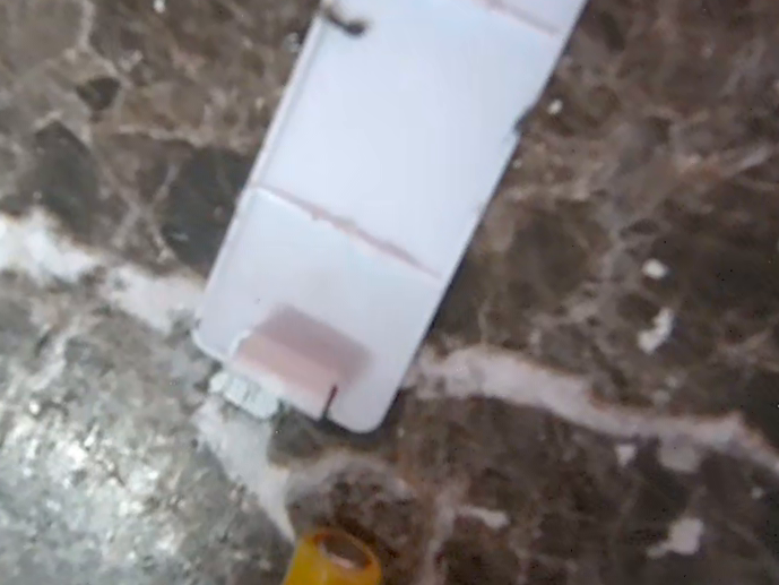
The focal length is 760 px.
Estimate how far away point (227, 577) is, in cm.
9.6
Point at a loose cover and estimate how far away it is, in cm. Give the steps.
Position in the image: (415, 114)
Edge pixels: (294, 67), (508, 164)
Size in the image = sqrt((508 - 294)^2 + (164 - 67)^2) = 235 px
Actual size ≈ 2.6 cm
Distance from the camera = focal length * actual size / size in the image = 760 * 2.6 / 235 = 8.4 cm
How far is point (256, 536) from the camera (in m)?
0.095
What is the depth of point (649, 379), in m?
0.088
